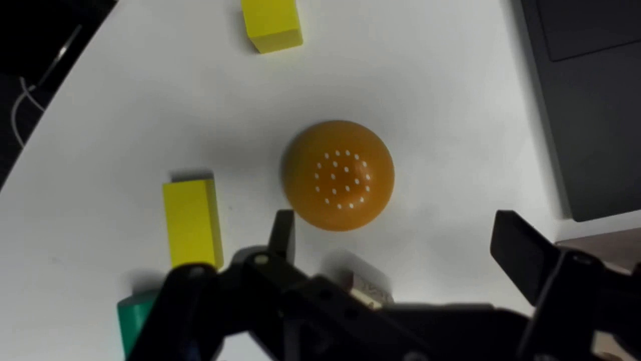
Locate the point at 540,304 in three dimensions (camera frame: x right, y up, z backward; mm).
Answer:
(52, -29, -89)

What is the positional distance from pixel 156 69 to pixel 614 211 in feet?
0.972

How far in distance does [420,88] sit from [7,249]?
0.301 m

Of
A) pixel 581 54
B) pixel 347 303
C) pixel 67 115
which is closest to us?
pixel 347 303

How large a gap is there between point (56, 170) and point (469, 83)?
27.7 cm

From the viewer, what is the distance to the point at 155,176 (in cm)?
24.6

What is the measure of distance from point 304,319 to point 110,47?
241mm

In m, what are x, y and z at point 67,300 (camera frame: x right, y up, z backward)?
(-0.178, -0.082, -0.256)

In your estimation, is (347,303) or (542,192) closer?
(347,303)

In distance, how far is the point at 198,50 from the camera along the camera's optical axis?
0.786 feet

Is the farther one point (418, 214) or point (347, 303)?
point (418, 214)

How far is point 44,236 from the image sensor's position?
255mm

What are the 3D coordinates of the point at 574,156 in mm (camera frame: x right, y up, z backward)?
(148, 15, -216)

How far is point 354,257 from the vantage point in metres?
0.236

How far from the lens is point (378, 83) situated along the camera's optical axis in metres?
0.230

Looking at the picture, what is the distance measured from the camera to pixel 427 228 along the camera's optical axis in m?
0.230

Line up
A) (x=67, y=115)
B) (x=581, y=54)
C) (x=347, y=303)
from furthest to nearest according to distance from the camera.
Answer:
(x=67, y=115)
(x=581, y=54)
(x=347, y=303)

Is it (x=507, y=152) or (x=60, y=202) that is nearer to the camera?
(x=507, y=152)

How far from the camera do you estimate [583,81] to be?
213mm

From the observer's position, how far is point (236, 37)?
23.7 cm

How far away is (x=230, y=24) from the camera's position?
0.778 ft

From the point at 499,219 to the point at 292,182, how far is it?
0.378ft

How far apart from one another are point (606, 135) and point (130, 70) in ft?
0.975
